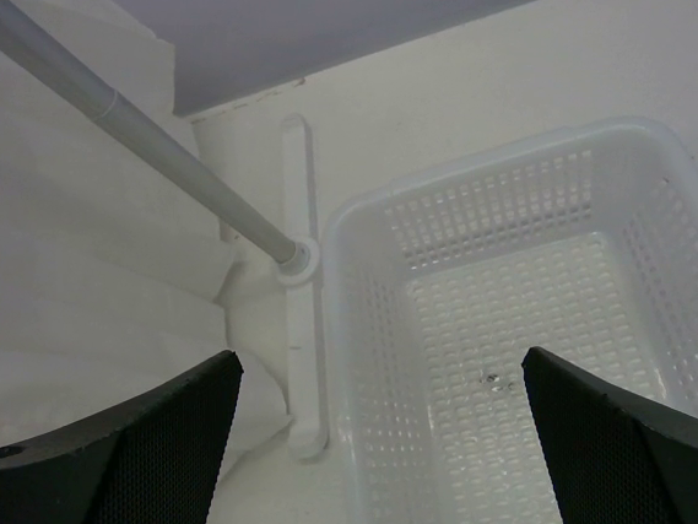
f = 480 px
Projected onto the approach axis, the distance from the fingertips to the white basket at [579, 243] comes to 21.3 centimetres.
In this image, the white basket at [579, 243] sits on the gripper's right.
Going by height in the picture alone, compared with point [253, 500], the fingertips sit higher.
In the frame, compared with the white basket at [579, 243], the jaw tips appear lower.
